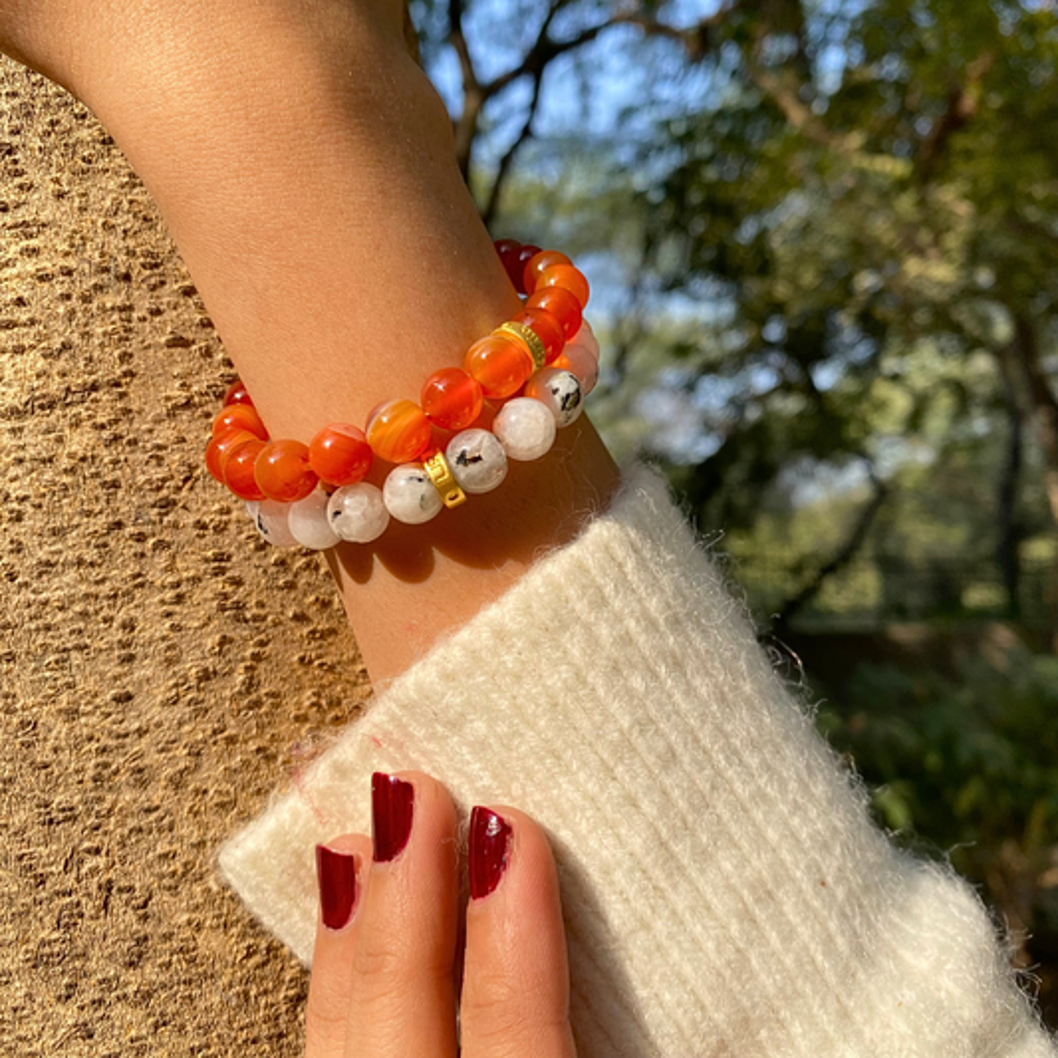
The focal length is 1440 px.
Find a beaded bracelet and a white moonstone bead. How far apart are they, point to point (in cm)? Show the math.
Beaded bracelet: at (405, 427), depth ≈ 21.9 cm
White moonstone bead: at (477, 461), depth ≈ 22.5 cm
Difference across the image ≈ 1.2 cm
Depth difference = 22.5 - 21.9 = 0.6 cm
Total distance = sqrt(difference across the image^2 + depth difference^2) = sqrt(1.2^2 + 0.6^2) = 1.3 cm
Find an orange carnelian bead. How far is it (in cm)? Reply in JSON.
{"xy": [397, 431], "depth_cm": 21.9}
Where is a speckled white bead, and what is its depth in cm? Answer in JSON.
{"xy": [358, 513], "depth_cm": 22.5}
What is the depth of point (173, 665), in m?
0.240
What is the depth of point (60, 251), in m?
0.242
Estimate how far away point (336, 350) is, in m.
0.218
